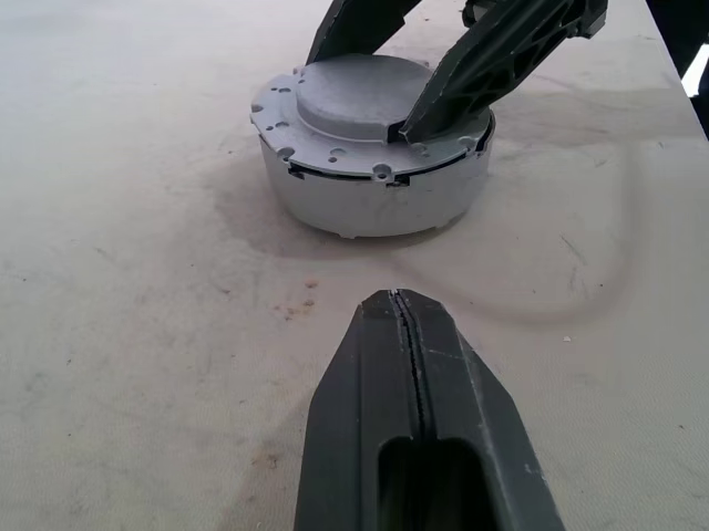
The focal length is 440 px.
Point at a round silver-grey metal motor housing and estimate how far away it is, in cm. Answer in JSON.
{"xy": [326, 118], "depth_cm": 15.1}
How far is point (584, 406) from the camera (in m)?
0.115
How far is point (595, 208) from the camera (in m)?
0.170
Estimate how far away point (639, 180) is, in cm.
18.1
